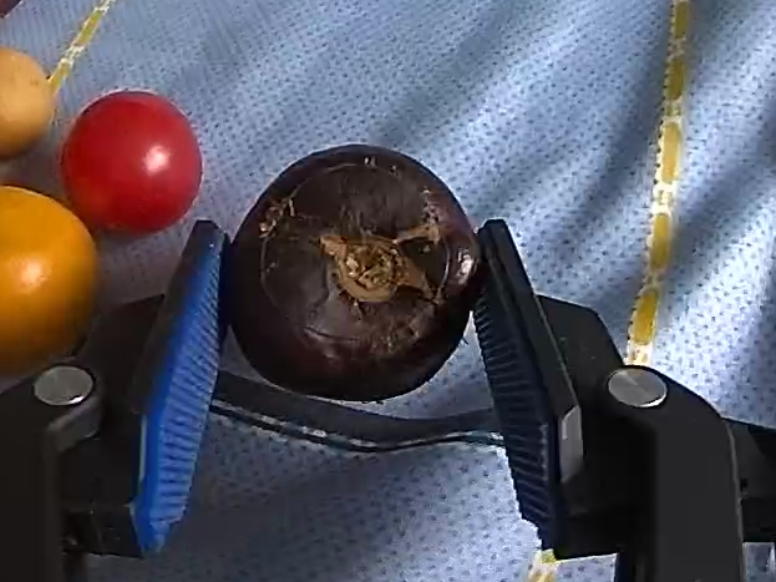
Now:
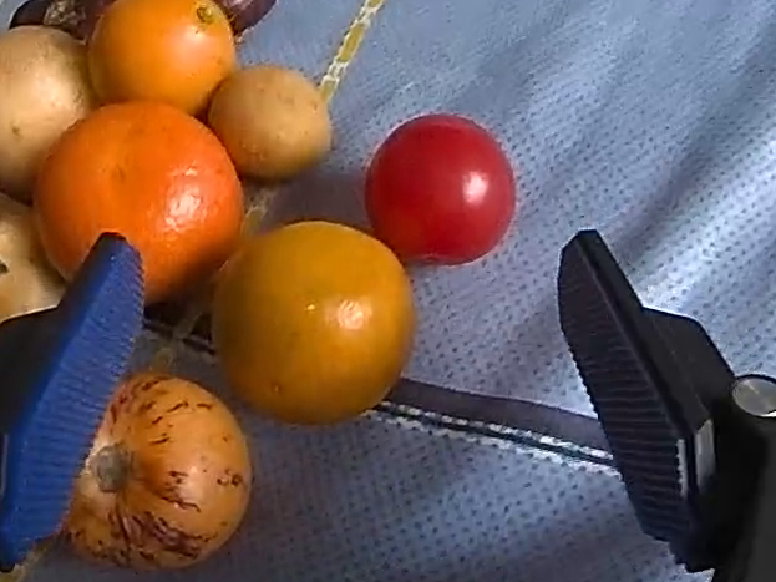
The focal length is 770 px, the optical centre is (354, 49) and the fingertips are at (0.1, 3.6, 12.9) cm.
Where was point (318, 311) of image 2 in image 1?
out of view
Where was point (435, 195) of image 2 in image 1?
[118, 165]
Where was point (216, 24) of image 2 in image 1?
out of view
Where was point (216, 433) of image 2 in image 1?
out of view
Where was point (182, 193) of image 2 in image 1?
out of view
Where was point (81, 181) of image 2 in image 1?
out of view
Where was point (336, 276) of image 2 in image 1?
[11, 234]
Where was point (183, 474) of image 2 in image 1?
out of view
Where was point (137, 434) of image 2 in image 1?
out of view
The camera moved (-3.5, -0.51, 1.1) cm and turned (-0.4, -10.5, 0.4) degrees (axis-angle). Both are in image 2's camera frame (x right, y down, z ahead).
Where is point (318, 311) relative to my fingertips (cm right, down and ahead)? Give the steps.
In image 1: out of view, so can't triangulate
Depth ≈ 12.2 cm
Right of the camera ≈ -0.6 cm
Down from the camera ≈ 4.3 cm
From the fingertips = (right, down, depth) - fingertips = (-0.6, 4.3, 12.2) - (0.1, 3.6, 12.9) = (-0.7, 0.7, -0.7) cm
Would closing now pinch that exact spot? yes
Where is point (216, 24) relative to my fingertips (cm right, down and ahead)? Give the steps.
In image 1: out of view, so can't triangulate
Depth ≈ 18.4 cm
Right of the camera = (x - centre x) × depth / focal length = (216 - 354) × 18.4 / 770 = -3.3 cm
Down from the camera = (y - centre y) × depth / focal length = (24 - 49) × 18.4 / 770 = -0.6 cm
From the fingertips = (right, down, depth) - fingertips = (-3.3, -0.6, 18.4) - (0.1, 3.6, 12.9) = (-3.4, -4.2, 5.5) cm
Would closing now pinch that exact spot? no
